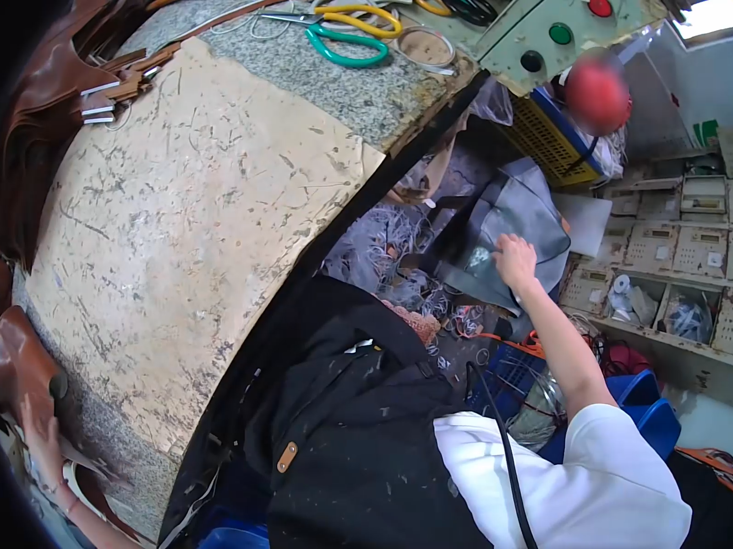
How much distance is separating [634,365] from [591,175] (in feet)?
2.393

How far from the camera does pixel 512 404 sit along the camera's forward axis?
800mm

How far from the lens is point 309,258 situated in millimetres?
360

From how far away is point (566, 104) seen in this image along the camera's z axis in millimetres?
651

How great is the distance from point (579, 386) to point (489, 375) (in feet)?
2.611

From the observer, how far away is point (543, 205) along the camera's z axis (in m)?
0.540

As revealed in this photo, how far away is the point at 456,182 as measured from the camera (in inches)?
39.64

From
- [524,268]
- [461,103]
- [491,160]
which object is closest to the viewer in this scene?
[461,103]

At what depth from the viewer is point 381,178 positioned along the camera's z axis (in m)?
0.336

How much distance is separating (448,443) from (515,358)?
936mm

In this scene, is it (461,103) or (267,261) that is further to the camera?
(461,103)

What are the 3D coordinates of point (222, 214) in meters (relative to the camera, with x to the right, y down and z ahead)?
(-0.145, -0.060, 0.251)

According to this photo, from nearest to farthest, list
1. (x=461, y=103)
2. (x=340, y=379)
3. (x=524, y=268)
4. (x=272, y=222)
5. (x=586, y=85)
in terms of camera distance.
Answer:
1. (x=272, y=222)
2. (x=340, y=379)
3. (x=461, y=103)
4. (x=524, y=268)
5. (x=586, y=85)

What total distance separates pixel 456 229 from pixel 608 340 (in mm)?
622

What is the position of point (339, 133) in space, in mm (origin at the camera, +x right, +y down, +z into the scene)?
(-30, -144, 262)

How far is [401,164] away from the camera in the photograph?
33.8cm

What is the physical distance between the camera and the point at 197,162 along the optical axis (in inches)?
9.52

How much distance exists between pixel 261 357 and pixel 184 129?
0.305 meters

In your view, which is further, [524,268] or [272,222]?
[524,268]

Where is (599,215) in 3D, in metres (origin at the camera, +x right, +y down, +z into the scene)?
(0.909, -0.243, 0.812)

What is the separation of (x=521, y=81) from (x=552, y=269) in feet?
1.387

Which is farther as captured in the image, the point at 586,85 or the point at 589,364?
the point at 586,85

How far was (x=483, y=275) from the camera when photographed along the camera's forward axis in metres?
0.556
